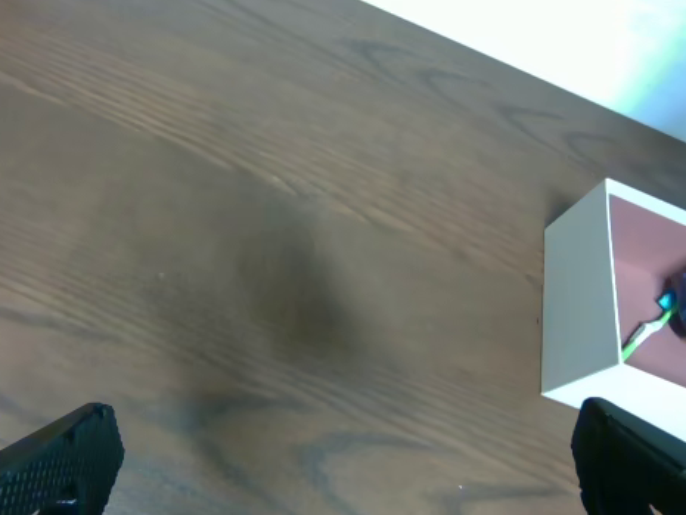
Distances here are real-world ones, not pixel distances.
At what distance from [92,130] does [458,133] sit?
14.96 inches

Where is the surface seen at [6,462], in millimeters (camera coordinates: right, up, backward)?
(-49, -30, -69)

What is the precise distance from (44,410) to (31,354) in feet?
0.132

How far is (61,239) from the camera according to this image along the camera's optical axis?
363mm

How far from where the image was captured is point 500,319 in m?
0.446

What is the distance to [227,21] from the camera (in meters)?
0.533

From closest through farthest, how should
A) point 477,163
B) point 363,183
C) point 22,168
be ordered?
point 22,168 < point 363,183 < point 477,163

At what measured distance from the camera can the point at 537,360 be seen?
1.436ft

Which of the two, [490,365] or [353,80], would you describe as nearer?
[490,365]

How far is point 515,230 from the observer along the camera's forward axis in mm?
505

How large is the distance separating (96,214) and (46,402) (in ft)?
0.485

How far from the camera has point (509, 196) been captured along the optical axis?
1.731 feet

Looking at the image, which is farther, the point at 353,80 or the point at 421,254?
the point at 353,80

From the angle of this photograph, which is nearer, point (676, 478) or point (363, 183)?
point (676, 478)

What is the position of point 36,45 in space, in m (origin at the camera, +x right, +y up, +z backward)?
(-0.290, 0.201, -0.444)

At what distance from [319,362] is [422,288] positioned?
0.401ft

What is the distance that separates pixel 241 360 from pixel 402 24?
48.8cm

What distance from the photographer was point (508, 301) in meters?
0.459

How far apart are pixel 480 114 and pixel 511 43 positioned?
0.125 metres

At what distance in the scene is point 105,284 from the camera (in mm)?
357

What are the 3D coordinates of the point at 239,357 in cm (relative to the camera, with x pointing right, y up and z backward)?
(-7.8, -7.6, -36.0)

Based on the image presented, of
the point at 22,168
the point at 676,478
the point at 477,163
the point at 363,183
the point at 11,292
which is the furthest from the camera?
the point at 477,163

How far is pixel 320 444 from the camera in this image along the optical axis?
0.348 m
